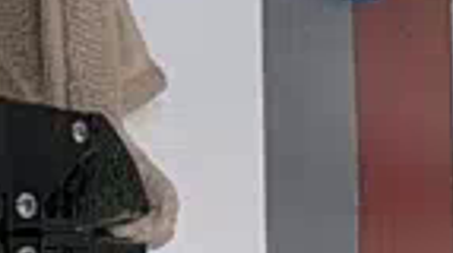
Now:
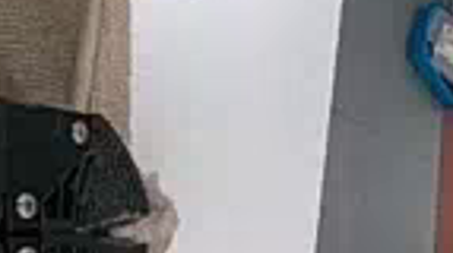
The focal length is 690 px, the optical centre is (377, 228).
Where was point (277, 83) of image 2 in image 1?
[222, 69]
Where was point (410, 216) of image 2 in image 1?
[331, 109]
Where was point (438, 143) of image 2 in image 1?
[351, 33]
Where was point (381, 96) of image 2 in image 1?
out of view
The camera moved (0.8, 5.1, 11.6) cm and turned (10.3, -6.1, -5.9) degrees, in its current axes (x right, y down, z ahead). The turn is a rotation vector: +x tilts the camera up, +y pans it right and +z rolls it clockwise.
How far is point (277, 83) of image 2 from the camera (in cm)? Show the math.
In image 1: (222, 69)
Lens distortion: small
Corrected for the turn = (222, 69) rotated by (-10.3, 6.1, 5.9) degrees = (311, 187)
Disparity in y = 187 - 83 = 104 px
Pixels from centre = 187 - 228 = -41 px
Depth = (focal length * move down - pixels from centre * move ahead) / disparity = (690 * 5.1 - (-41) * 11.6) / 104 = (3519 - (-475.6)) / 104 = 3994.6 / 104 = 38.4 cm
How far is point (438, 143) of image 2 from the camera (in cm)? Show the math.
In image 1: (351, 33)
Lens distortion: small
Corrected for the turn = (351, 33) rotated by (-10.3, 6.1, 5.9) degrees = (438, 163)
Disparity in y = 163 - 143 = 20 px
Pixels from centre = 163 - 228 = -65 px
Depth = (focal length * move down - pixels from centre * move ahead) / disparity = (690 * 5.1 - (-65) * 11.6) / 20 = (3519 - (-754)) / 20 = 4273 / 20 = 213.7 cm
